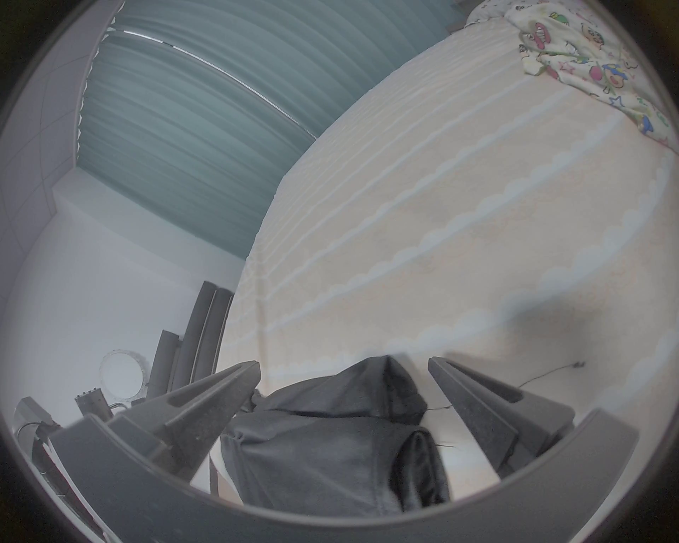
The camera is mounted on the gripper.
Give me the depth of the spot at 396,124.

28.6cm

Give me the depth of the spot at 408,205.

18.1cm

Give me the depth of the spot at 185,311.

151.6cm

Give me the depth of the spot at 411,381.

10.7cm

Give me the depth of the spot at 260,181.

145.3cm

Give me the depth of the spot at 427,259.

14.0cm

